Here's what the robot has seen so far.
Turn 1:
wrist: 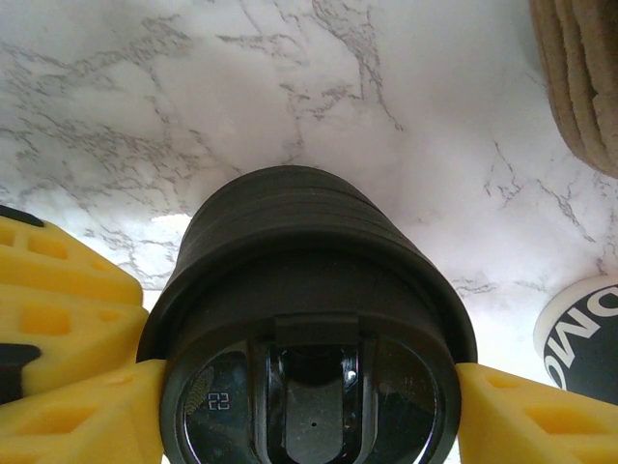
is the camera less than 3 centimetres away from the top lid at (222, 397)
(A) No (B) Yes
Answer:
(A) No
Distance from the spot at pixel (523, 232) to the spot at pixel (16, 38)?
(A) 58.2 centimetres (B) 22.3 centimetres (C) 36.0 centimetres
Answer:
(B) 22.3 centimetres
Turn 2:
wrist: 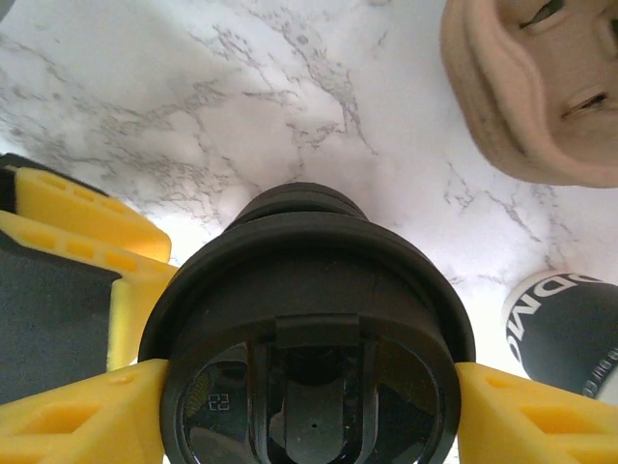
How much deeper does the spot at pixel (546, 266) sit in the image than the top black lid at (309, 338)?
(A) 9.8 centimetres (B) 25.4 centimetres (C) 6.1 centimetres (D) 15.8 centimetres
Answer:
(D) 15.8 centimetres
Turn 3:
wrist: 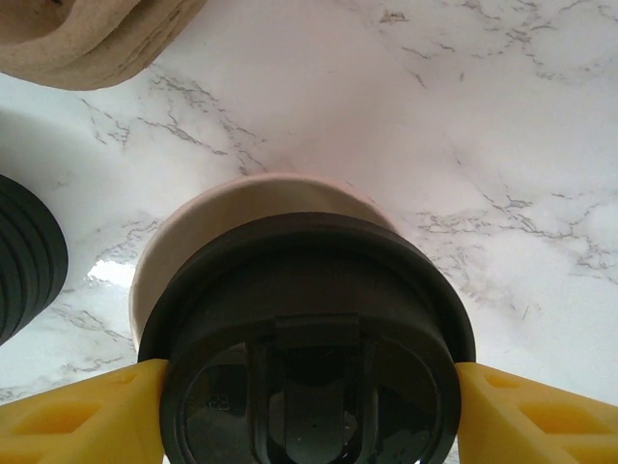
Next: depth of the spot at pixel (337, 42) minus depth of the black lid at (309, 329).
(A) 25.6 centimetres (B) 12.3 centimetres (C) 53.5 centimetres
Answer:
(B) 12.3 centimetres
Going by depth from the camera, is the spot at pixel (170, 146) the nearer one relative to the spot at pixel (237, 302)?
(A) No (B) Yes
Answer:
(A) No
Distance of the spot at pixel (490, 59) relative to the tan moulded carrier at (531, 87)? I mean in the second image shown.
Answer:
1.8 centimetres
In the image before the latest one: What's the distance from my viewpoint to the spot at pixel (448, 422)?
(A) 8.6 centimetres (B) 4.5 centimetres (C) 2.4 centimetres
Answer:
(A) 8.6 centimetres
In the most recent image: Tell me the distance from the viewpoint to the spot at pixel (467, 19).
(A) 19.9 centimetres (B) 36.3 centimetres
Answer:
(A) 19.9 centimetres
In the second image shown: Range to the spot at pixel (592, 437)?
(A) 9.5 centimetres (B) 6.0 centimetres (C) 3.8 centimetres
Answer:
(B) 6.0 centimetres
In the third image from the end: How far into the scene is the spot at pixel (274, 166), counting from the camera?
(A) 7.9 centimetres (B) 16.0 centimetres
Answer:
(B) 16.0 centimetres
